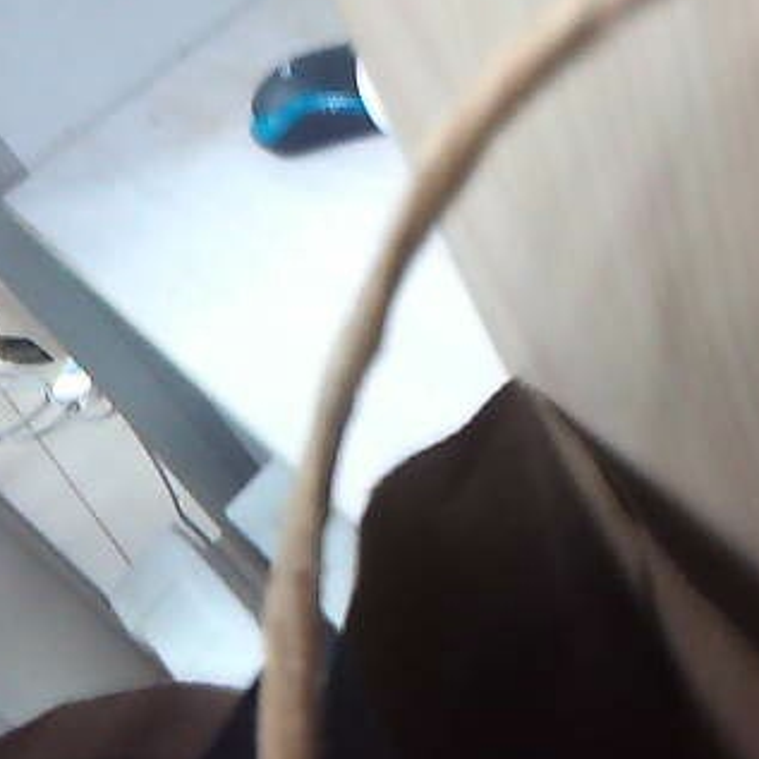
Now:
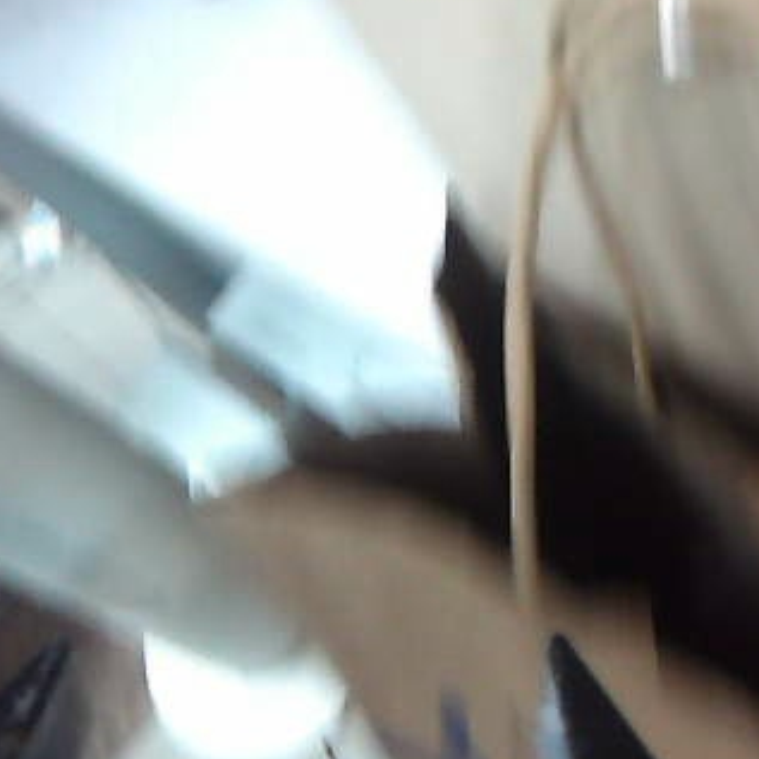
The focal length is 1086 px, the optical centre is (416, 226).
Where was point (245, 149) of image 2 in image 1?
[296, 341]
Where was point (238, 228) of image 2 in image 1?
[274, 429]
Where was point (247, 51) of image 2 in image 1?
[315, 237]
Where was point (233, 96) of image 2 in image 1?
[293, 283]
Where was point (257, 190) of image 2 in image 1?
[302, 388]
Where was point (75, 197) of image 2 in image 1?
[110, 359]
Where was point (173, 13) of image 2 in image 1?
[245, 187]
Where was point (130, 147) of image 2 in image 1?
[175, 320]
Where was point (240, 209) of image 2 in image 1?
[280, 407]
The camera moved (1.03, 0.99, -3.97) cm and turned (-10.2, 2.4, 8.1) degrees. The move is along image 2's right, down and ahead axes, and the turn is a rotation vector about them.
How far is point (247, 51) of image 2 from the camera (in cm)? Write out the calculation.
In image 1: (315, 237)
Lens distortion: small
Corrected for the turn = (315, 237) rotated by (10.2, -2.4, -8.1) degrees = (256, 60)
Parallax in x = 256 - 247 = 9 px, too small to triangulate
Depth by eye ~ 53.2 cm
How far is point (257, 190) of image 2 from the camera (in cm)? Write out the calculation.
In image 1: (302, 388)
Lens distortion: small
Corrected for the turn = (302, 388) rotated by (10.2, -2.4, -8.1) degrees = (268, 212)
Parallax in y = 212 - 190 = 22 px
Pixels from centre = 212 - 226 = -14 px
Depth = (focal length * move down - pixels from centre * move ahead) / parallax = (1086 * 0.99 - (-14) * (-3.97)) / 22 = (1075.14 - 55.58) / 22 = 1019.56 / 22 = 46.3 cm
